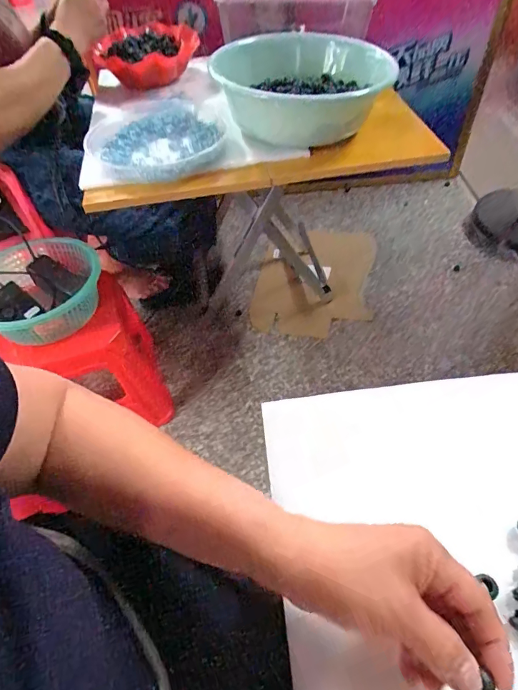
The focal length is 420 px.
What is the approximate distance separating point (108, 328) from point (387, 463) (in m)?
0.63

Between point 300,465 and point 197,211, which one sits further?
point 197,211

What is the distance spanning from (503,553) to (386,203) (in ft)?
4.83

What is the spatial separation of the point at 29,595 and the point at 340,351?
91.6cm

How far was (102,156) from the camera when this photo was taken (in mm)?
723

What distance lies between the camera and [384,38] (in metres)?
1.25

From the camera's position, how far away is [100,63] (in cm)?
108.0

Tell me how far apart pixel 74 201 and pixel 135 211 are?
0.14m

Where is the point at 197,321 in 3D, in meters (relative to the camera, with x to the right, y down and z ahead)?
(-0.174, -0.065, 1.191)

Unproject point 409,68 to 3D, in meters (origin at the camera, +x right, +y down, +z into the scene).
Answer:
(0.492, -0.901, 1.377)

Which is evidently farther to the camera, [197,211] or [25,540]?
[197,211]

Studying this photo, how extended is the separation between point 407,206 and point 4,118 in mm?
1259

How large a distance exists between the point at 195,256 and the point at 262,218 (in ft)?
0.72

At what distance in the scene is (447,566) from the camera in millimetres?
234

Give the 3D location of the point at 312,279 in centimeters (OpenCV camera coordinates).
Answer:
(17.1, -20.8, 134.5)

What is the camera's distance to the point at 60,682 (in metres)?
0.26

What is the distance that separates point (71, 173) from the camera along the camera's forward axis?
908 millimetres

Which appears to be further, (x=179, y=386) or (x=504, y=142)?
(x=504, y=142)

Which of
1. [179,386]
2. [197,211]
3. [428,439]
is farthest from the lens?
[179,386]

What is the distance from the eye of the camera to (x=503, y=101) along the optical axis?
1.47 meters

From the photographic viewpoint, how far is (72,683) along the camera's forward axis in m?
0.27

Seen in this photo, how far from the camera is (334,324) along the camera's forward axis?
113.1 centimetres

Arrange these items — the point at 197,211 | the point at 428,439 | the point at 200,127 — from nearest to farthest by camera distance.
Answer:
the point at 428,439, the point at 200,127, the point at 197,211
